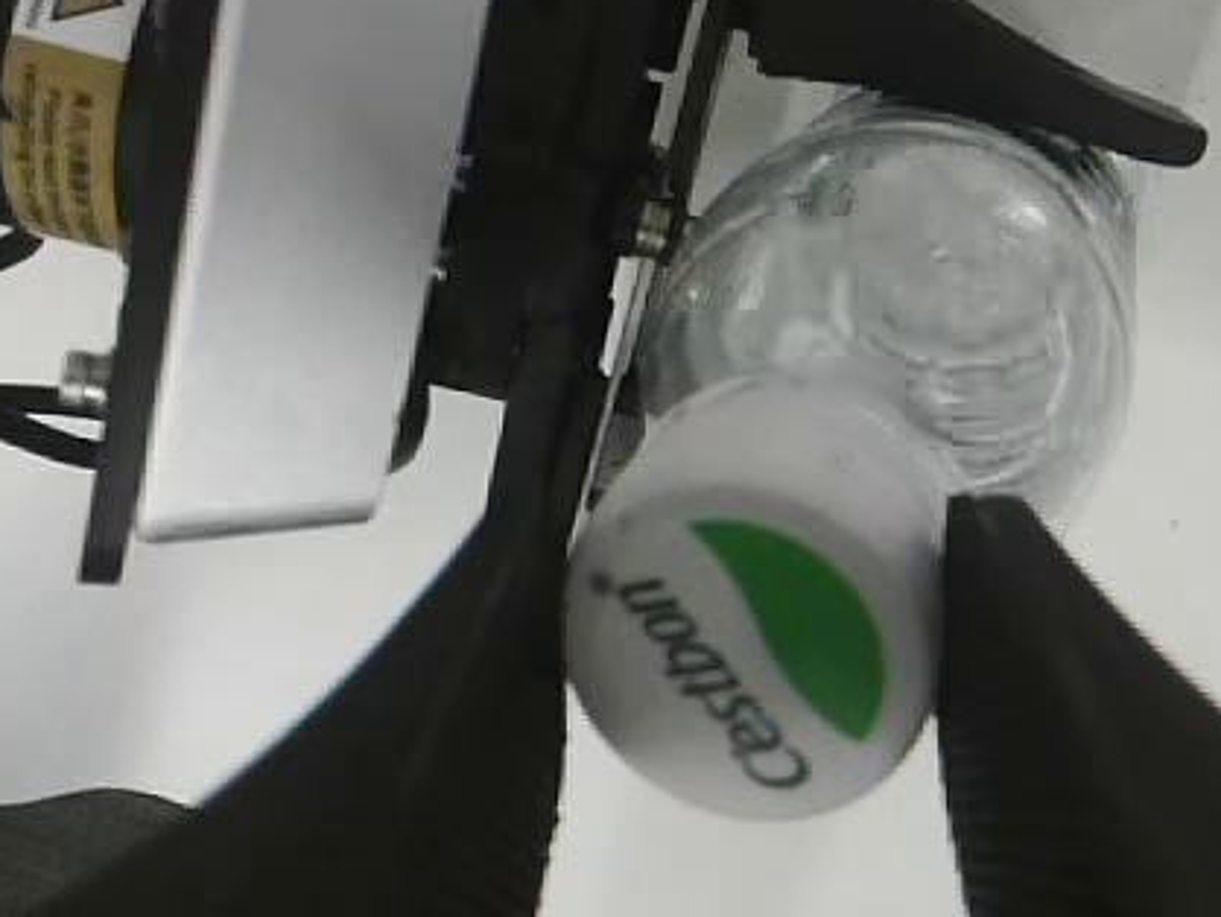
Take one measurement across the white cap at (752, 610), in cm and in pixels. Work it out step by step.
Physical size ≈ 3.6 cm
Edges: (736, 815), (770, 385)
Size in pixels = √((770 − 736)² + (815 − 385)²) = 431 px
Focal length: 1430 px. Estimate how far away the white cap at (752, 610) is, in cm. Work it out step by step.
Depth = focal length × physical size / size in pixels = 1430 × 3.6 / 431 = 11.9 cm
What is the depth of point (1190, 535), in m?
0.287
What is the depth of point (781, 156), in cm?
18.6
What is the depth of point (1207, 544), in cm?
28.6
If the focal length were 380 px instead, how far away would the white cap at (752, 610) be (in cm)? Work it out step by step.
Depth = focal length × physical size / size in pixels = 380 × 3.6 / 431 = 3.2 cm
